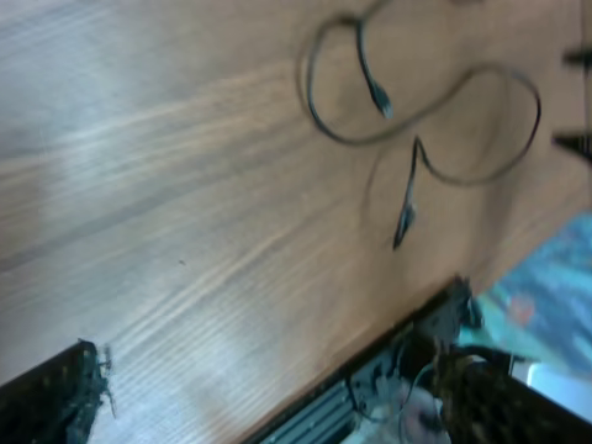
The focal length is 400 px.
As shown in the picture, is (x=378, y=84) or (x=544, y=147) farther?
(x=544, y=147)

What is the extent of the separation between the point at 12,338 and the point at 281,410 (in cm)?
29.8

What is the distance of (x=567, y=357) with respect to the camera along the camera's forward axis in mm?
1051

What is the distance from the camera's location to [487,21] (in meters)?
0.571

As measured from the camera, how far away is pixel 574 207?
0.790 m

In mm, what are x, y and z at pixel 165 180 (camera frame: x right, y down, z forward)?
(-119, -38, 362)

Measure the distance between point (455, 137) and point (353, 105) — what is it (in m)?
0.191

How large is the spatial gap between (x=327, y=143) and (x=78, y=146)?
253 mm

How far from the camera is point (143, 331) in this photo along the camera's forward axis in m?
0.371

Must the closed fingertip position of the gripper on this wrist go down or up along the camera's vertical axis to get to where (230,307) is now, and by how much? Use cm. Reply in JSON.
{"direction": "down", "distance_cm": 5.6}

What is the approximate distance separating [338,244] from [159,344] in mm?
229

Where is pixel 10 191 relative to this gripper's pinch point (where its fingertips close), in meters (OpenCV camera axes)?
(-0.216, -0.057, 0.203)

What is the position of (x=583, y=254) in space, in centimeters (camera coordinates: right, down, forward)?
(62.7, 7.1, 89.8)

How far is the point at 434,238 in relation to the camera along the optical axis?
580mm

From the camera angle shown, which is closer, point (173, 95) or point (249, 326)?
point (173, 95)

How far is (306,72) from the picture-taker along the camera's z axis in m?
0.425

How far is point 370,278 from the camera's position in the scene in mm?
521

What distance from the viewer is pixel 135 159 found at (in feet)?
1.130

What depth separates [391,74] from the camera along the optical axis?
19.24 inches

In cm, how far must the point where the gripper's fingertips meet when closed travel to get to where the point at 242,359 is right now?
36.4

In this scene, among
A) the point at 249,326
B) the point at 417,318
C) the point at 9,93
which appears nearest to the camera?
the point at 9,93

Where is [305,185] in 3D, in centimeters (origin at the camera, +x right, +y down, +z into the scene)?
(1.0, -4.0, 44.6)

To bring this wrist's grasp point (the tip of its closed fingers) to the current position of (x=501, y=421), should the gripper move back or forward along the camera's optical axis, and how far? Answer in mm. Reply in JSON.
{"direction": "back", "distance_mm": 21}

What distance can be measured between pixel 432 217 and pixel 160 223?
375mm

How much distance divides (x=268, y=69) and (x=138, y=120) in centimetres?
14.0

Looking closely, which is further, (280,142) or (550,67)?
(550,67)

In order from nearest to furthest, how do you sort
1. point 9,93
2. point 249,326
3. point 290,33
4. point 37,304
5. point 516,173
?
point 9,93 → point 37,304 → point 290,33 → point 249,326 → point 516,173
